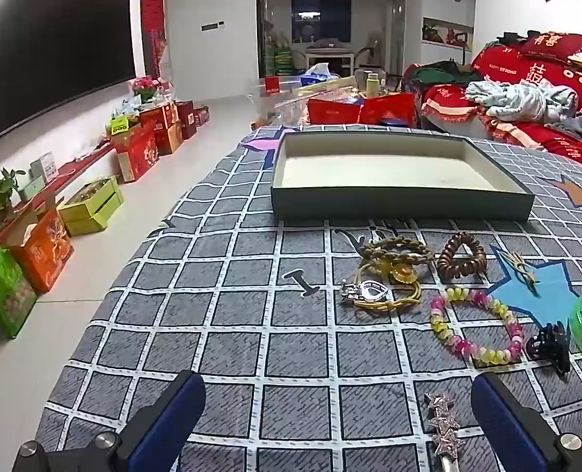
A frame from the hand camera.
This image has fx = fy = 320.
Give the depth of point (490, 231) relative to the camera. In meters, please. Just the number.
0.28
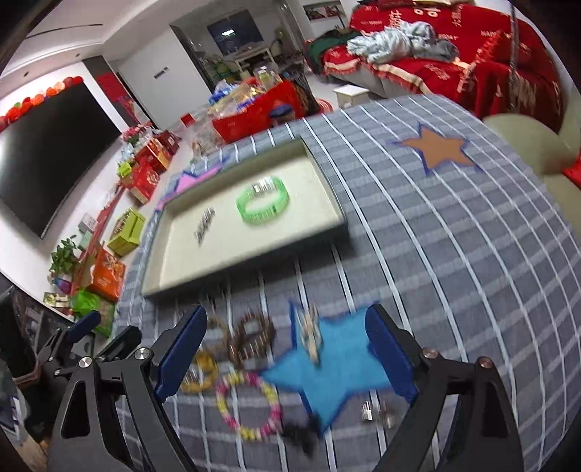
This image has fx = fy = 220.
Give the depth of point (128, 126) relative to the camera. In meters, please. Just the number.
2.36
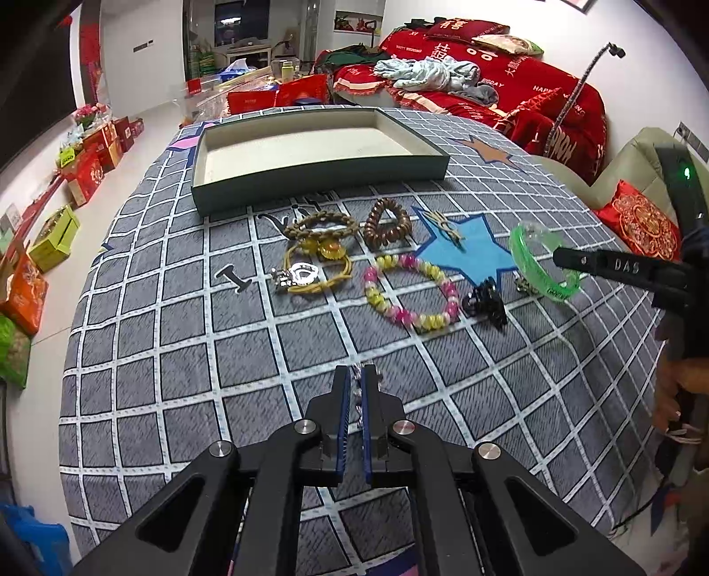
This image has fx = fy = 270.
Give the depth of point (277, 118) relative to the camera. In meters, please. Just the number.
0.34
